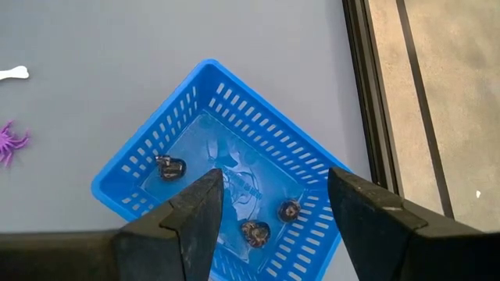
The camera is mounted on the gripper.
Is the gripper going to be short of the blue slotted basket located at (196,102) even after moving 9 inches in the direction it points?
No

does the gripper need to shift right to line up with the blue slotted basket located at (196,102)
No

